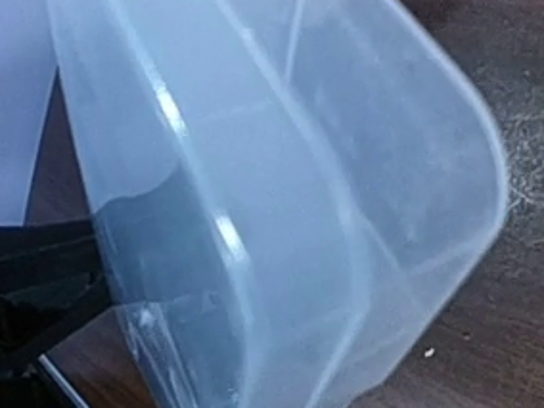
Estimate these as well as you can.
Along the camera's viewing axis, point (64, 217) is 56.4 cm out.
Between point (460, 16) and point (527, 366), the one that comes first in depth is point (527, 366).
Of point (85, 261) and point (205, 117), the more distant from the viewpoint is point (85, 261).
Measured from the camera, the farther of point (485, 31) and point (4, 45) is point (4, 45).
Point (460, 16) and point (64, 217) are 41.3 cm apart.
In the real scene, point (85, 261) and point (4, 45) are separated by 58.7 cm, point to point.
